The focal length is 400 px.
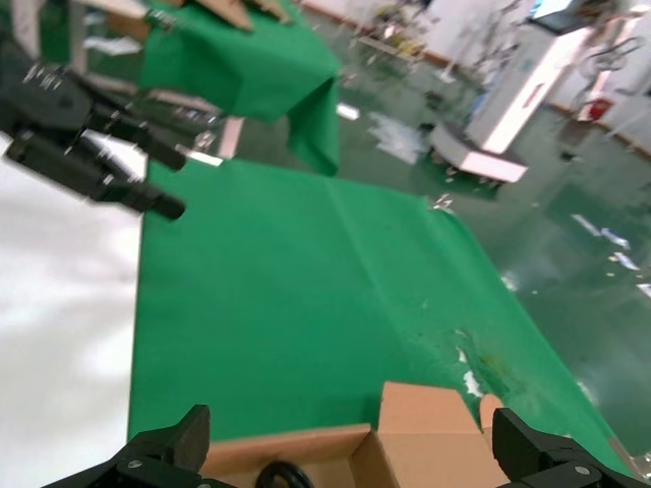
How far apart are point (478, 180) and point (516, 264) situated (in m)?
0.927

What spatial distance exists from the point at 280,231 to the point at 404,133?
2.911 meters

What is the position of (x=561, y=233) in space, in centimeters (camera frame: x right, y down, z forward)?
(173.7, -9.8, 293.3)

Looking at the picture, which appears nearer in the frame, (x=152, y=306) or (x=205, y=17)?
(x=152, y=306)

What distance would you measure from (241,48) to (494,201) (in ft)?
7.594

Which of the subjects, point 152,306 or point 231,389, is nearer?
point 231,389

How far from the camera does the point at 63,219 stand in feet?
1.427

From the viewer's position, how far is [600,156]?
500.0cm

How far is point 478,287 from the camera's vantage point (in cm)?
65.9

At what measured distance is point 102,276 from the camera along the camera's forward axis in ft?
1.326

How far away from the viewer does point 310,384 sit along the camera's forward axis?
1.337 ft

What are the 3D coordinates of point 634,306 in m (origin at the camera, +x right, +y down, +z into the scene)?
(1.952, 0.382, 2.508)

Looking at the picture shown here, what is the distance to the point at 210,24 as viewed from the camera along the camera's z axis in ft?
3.716

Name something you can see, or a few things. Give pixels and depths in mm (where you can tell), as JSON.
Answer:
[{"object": "box wall", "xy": [296, 447], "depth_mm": 321}, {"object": "cable", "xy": [280, 476]}]

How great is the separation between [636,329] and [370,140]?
80.27 inches

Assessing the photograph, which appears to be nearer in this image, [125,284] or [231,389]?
[231,389]

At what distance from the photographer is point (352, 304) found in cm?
51.7

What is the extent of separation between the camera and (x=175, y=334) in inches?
15.36
